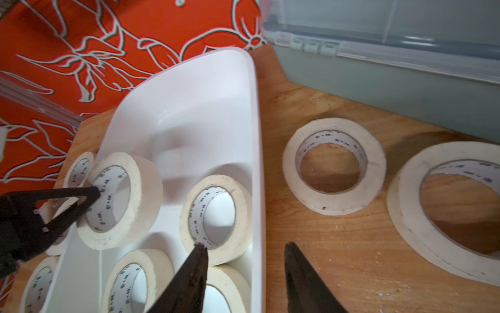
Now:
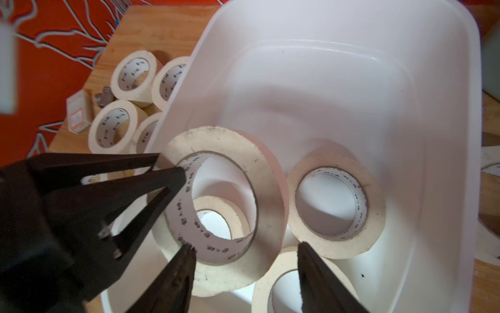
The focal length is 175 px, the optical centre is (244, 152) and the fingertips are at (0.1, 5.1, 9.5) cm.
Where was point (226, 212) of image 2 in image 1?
[142, 260]
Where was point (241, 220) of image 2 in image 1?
[155, 262]
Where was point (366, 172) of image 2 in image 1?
[231, 181]
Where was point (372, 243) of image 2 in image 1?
[244, 237]
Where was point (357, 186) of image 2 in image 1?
[229, 195]
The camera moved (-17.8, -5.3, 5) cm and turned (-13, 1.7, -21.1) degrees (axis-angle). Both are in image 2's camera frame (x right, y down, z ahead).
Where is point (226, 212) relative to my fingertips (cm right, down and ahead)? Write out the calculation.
Match in image 1: (142, 260)
Lens distortion: small
Corrected for the turn = (142, 260) rotated by (13, -1.7, 21.1) degrees = (120, 173)
Parallax in x = 120 - 226 = -106 px
Pixels from centre = 120 - 244 = -124 px
Depth = (focal length × move right - pixels from centre × move ahead) / parallax = (175 × (-17.8) - (-124) × 5) / (-106) = (-3115 - (-620)) / (-106) = -2495 / (-106) = 23.5 cm
Right of the camera ≈ -2.5 cm
Down from the camera ≈ 7.5 cm
Offset = (right, down, depth) - fingertips = (-2.5, 7.5, 23.5) - (0.1, 5.1, 9.5) = (-2.6, 2.4, 14.0) cm
Between the fingers? no
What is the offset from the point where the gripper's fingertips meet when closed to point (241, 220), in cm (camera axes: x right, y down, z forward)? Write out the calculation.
Match in image 1: (155, 262)
Lens distortion: small
Corrected for the turn = (155, 262) rotated by (13, -1.7, 21.1) degrees = (132, 179)
Parallax in x = 132 - 241 = -109 px
Pixels from centre = 132 - 244 = -112 px
Depth = (focal length × move right - pixels from centre × move ahead) / parallax = (175 × (-17.8) - (-112) × 5) / (-109) = (-3115 - (-560)) / (-109) = -2555 / (-109) = 23.4 cm
Right of the camera ≈ -0.4 cm
Down from the camera ≈ 8.4 cm
Offset = (right, down, depth) - fingertips = (-0.4, 8.4, 23.4) - (0.1, 5.1, 9.5) = (-0.5, 3.3, 13.9) cm
Between the fingers? no
